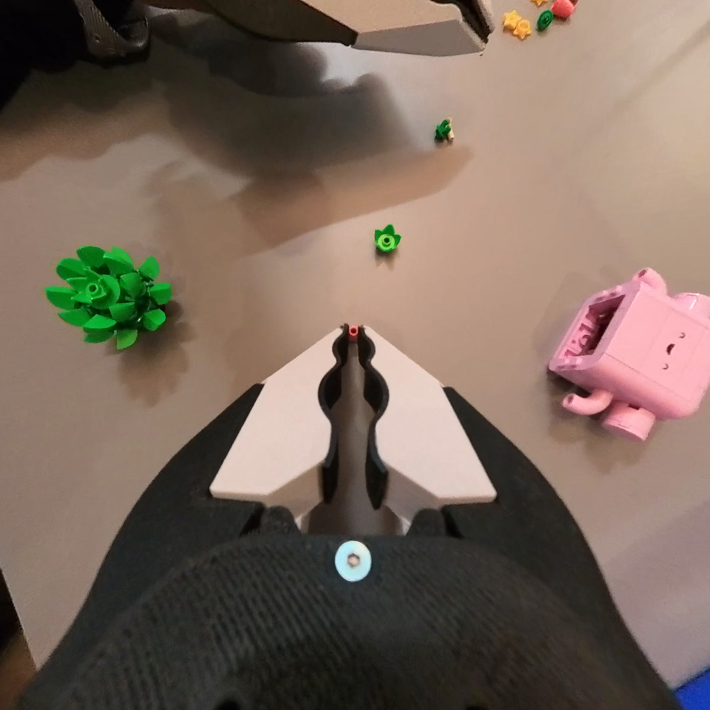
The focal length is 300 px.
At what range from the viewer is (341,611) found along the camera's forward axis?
0.145 ft

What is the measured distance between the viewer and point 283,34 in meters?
0.12

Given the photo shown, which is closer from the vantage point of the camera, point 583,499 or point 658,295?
point 658,295

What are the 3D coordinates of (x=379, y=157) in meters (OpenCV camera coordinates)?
(0.014, -0.114, 0.172)

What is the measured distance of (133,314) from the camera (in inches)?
5.34

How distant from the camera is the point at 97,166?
172 mm

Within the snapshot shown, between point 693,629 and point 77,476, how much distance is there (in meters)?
0.33

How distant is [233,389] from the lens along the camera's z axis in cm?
16.2

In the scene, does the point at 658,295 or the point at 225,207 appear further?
the point at 225,207

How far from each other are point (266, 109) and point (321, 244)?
8.8cm

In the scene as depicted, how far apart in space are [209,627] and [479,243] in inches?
7.29

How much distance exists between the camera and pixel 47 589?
6.03 inches

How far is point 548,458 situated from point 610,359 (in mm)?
62

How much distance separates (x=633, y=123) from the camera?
0.17 meters

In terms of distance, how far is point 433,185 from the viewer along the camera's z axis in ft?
0.56

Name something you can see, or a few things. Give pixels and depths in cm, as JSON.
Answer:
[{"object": "big green leafy assembly", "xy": [109, 296], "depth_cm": 13.3}, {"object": "pink lego model", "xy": [638, 357], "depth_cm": 12.7}, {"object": "table", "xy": [538, 192], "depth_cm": 17.0}]

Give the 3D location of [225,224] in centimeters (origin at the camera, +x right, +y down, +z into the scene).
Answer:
(-7.3, -7.4, 16.9)
